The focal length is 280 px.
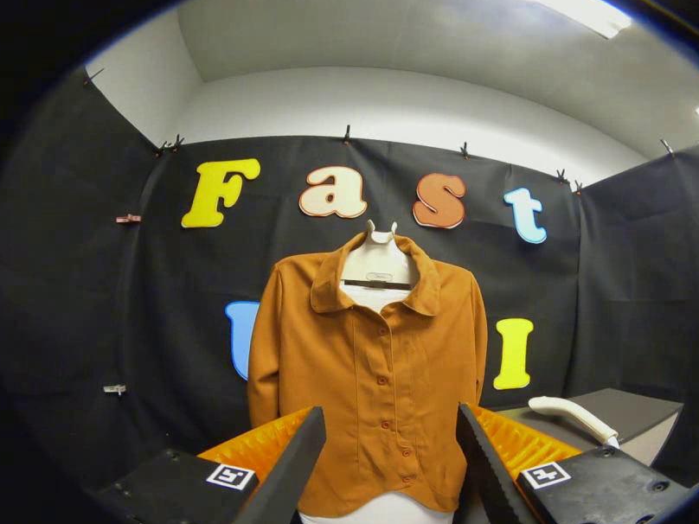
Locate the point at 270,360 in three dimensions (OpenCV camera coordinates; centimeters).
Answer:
(-13.9, 18.4, 43.9)

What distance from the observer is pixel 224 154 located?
3.452ft

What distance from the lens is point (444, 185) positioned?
101.1cm

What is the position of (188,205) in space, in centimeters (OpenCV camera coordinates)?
(-64.4, -26.9, 97.2)

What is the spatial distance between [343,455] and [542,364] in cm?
91.7

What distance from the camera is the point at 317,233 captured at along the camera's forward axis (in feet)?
3.107

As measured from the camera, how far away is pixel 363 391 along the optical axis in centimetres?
42.6

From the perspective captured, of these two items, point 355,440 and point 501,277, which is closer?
point 355,440

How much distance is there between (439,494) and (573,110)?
10.339ft

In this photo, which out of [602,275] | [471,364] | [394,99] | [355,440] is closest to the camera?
[355,440]

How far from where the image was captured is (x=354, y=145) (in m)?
1.070

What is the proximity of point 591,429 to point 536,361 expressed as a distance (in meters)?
0.657

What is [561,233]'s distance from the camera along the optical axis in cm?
96.9

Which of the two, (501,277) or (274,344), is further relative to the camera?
(501,277)

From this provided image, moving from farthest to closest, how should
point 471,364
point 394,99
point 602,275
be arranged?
1. point 394,99
2. point 602,275
3. point 471,364

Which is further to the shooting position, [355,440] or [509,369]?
[509,369]

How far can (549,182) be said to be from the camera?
1.060 m

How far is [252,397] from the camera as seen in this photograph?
411mm

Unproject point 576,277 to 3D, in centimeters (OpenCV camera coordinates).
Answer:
(97.6, 5.2, 94.2)

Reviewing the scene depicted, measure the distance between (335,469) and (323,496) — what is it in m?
0.078

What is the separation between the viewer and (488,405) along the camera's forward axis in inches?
31.86

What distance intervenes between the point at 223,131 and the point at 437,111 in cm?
134.5

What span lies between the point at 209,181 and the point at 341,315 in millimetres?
915
